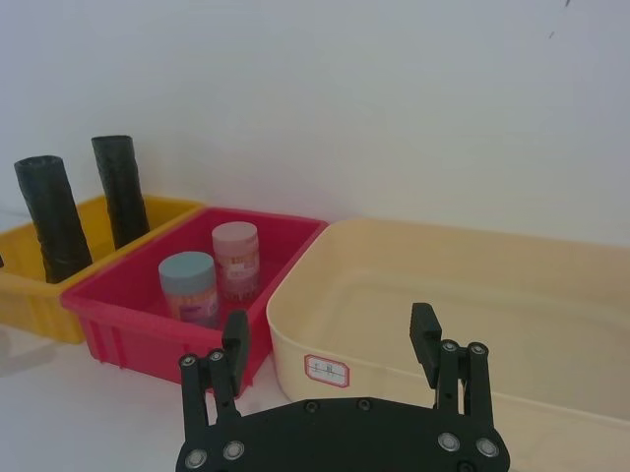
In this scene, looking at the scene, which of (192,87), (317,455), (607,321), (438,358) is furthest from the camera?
(192,87)

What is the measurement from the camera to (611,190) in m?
0.381

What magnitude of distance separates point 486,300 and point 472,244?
0.065 m

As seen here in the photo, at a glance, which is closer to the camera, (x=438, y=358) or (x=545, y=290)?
(x=438, y=358)

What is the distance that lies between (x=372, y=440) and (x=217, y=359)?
0.225ft

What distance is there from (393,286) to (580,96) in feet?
0.873

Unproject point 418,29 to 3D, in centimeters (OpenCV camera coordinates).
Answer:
(10.0, -20.4, 37.7)

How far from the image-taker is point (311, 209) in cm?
49.7

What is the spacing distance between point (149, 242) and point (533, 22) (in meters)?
0.436

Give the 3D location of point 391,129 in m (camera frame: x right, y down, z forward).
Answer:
(0.082, -0.118, 0.427)

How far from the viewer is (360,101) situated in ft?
1.393

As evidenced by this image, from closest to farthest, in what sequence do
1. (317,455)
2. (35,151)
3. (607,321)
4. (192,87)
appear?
1. (317,455)
2. (607,321)
3. (192,87)
4. (35,151)

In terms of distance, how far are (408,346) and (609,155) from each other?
0.268m

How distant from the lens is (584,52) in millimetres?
343

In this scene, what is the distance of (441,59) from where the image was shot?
383 millimetres

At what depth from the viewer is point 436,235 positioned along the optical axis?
44.6cm

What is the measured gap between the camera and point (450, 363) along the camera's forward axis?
14.2 centimetres

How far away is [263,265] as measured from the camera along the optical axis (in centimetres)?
49.0

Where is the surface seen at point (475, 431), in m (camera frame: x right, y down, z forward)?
(0.043, 0.053, 0.104)

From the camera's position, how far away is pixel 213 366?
14.4cm

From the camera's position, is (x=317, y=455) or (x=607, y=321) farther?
(x=607, y=321)

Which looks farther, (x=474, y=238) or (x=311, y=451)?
(x=474, y=238)

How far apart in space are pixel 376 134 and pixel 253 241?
181 mm
